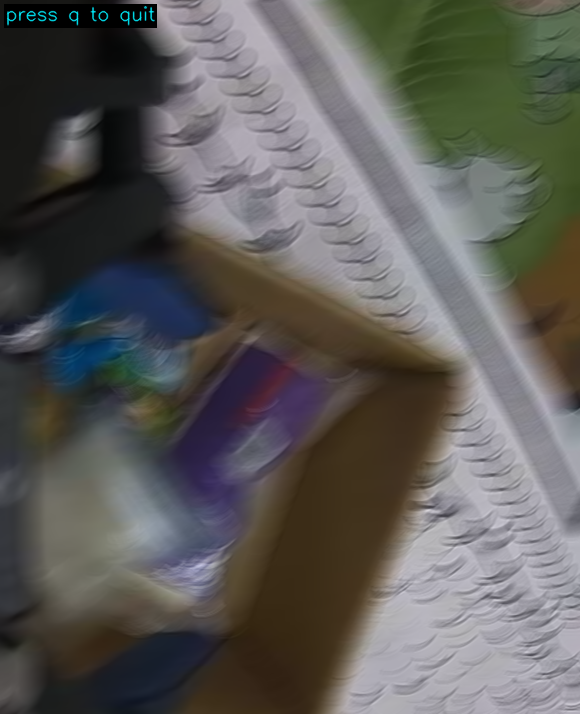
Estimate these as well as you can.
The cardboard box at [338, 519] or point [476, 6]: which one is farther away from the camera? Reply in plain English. Measured from the camera, the farther of the cardboard box at [338, 519] and point [476, 6] is point [476, 6].
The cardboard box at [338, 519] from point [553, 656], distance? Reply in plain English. The real-world distance between the cardboard box at [338, 519] and point [553, 656] is approximately 0.233 meters.
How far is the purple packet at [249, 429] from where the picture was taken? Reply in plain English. The purple packet at [249, 429] has a depth from the camera of 0.249 meters.
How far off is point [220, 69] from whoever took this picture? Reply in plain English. The camera sees point [220, 69] at a depth of 0.285 meters.
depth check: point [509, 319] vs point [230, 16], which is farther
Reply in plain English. As for point [509, 319] and point [230, 16], the farther away is point [509, 319].
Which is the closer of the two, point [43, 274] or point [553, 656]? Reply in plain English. Between point [43, 274] and point [553, 656], the one closer to the camera is point [43, 274].
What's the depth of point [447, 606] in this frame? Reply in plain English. The distance between the lens and point [447, 606] is 0.347 meters.
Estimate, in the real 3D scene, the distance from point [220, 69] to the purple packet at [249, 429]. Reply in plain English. In the real scene, point [220, 69] and the purple packet at [249, 429] are separated by 0.164 meters, point to point.
